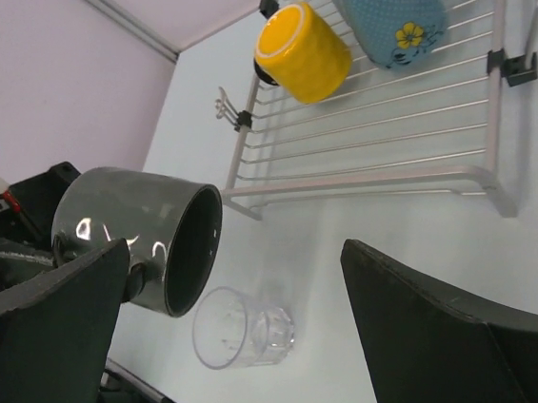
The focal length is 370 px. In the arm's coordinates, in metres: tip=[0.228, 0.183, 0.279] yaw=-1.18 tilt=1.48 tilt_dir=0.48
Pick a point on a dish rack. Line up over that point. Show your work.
Dish rack: at (376, 178)
Going straight down, the gripper lands at: (468, 339)
Gap right in the image ≈ -0.001 m
Gap up in the image ≈ 0.115 m
Image right, in the arm's axes = (cos(yaw), sin(yaw)) = (cos(-1.18), sin(-1.18)) = (0.381, -0.925)
Image up, in the arm's axes = (-sin(yaw), cos(yaw)) = (0.925, 0.381)
Move = gap right × image right + gap up × image up = -0.001 × (0.381, -0.925) + 0.115 × (0.925, 0.381) = (0.106, 0.045) m
Target = tip + move = (0.228, 0.183) + (0.106, 0.045) = (0.334, 0.228) m
Distance to move = √(0.106² + 0.045²) = 0.115 m
Lined up before the move (within 0.02 m)? 0.115 ≥ 0.02, so no
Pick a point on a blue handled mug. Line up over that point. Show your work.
Blue handled mug: at (390, 17)
Going straight down, the gripper lands at: (468, 339)
Gap right in the image ≈ 0.055 m (measured parallel to the ground, though from here the point appears left of the landing spot)
Gap up in the image ≈ 0.257 m
Image right, in the arm's axes = (cos(yaw), sin(yaw)) = (cos(-1.18), sin(-1.18)) = (0.381, -0.925)
Image up, in the arm's axes = (-sin(yaw), cos(yaw)) = (0.925, 0.381)
Move = gap right × image right + gap up × image up = 0.055 × (0.381, -0.925) + 0.257 × (0.925, 0.381) = (0.259, 0.047) m
Target = tip + move = (0.228, 0.183) + (0.259, 0.047) = (0.487, 0.230) m
Distance to move = √(0.259² + 0.047²) = 0.263 m
Lined up before the move (within 0.02 m)? 0.263 ≥ 0.02, so no
